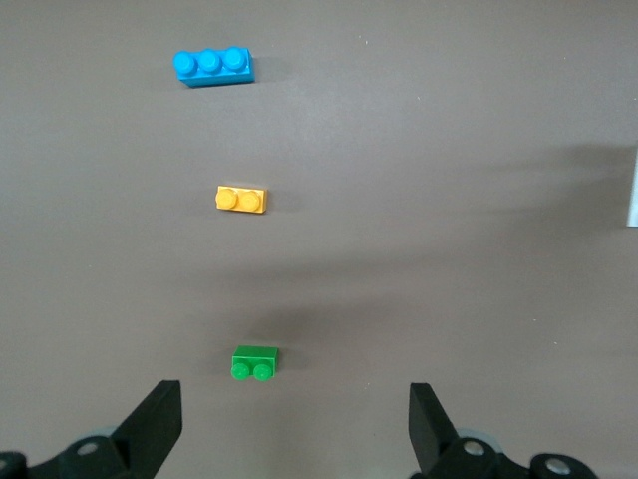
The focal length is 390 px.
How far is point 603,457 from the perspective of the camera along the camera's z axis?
2.114ft

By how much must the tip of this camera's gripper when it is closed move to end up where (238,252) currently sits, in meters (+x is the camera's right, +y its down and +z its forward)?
(-0.113, -0.049, 0.409)

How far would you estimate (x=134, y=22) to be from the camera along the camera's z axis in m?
0.51

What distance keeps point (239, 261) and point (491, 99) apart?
1.403 feet

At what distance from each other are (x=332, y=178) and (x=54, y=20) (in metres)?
0.42

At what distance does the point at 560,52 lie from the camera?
0.52 metres

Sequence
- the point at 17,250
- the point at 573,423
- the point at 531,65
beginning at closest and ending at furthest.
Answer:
the point at 531,65 < the point at 17,250 < the point at 573,423

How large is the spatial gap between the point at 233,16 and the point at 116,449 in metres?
0.55

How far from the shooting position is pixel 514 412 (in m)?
0.63

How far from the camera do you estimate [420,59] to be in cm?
52.5

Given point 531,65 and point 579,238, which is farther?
point 579,238

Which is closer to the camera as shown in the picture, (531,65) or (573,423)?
(531,65)

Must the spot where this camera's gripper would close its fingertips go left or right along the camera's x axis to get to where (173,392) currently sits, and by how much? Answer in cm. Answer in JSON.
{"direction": "left", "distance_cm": 4.4}

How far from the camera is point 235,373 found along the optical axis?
549 millimetres

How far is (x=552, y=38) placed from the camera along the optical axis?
1.708ft

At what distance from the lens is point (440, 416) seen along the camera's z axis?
12.1 centimetres

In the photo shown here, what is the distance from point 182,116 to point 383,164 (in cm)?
28.9

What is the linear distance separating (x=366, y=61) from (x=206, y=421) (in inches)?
23.67

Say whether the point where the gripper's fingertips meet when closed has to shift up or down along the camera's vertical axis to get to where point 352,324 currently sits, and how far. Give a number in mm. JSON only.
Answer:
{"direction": "down", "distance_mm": 63}

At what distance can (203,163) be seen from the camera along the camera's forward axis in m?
0.55

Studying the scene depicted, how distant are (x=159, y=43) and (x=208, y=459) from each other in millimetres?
643

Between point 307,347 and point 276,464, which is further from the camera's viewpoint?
point 276,464

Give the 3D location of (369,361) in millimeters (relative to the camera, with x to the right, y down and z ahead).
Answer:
(75, 186, 608)

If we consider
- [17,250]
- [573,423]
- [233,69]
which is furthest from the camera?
[573,423]

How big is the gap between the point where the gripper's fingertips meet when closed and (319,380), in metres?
0.48

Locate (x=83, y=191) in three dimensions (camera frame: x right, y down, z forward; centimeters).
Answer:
(-34.5, -7.6, 55.4)

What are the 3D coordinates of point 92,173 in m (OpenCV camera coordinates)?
(-0.329, -0.101, 0.549)
